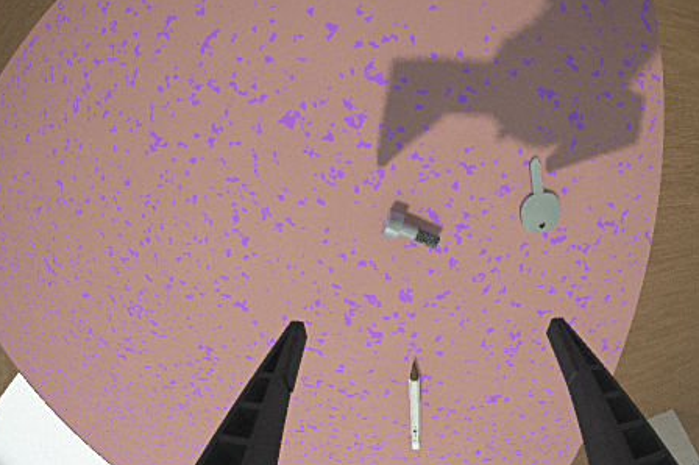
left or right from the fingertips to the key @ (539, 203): right
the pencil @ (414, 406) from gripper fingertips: 18 cm
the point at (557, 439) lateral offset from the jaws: 18 cm right
